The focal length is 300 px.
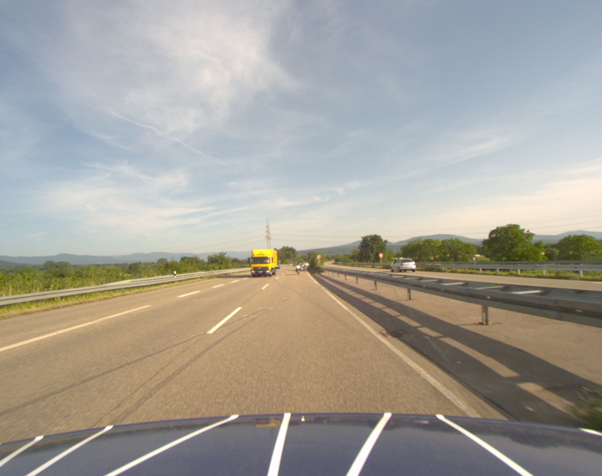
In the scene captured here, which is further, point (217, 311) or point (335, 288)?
point (335, 288)

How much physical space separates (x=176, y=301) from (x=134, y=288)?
8.29 meters

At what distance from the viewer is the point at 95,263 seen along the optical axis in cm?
2435

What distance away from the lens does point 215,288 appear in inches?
809

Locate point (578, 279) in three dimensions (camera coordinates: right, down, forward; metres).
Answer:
(14.64, 2.28, 16.31)

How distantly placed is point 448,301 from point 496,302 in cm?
94

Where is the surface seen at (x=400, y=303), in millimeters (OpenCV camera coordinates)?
(3417, 2304, 10317)

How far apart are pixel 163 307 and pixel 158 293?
782 cm

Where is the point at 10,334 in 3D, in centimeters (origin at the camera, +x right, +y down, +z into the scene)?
(-796, 262, 753)

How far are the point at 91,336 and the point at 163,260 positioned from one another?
36.5 m

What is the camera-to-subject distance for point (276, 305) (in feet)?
37.5

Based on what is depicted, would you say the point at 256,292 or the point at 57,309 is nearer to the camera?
the point at 57,309

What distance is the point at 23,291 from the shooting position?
1615 centimetres

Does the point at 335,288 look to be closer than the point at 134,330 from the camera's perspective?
No

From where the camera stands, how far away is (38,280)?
798 inches

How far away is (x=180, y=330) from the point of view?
24.1 feet

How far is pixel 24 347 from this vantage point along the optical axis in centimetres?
595

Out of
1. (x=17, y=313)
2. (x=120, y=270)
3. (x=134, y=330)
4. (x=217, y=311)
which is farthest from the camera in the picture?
(x=120, y=270)

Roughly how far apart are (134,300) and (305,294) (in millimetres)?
8991

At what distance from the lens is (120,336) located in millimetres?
6778

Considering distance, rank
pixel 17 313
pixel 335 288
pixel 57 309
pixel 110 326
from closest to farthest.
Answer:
1. pixel 110 326
2. pixel 17 313
3. pixel 57 309
4. pixel 335 288

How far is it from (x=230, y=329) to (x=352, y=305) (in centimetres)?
520

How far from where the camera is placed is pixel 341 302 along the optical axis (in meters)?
12.1
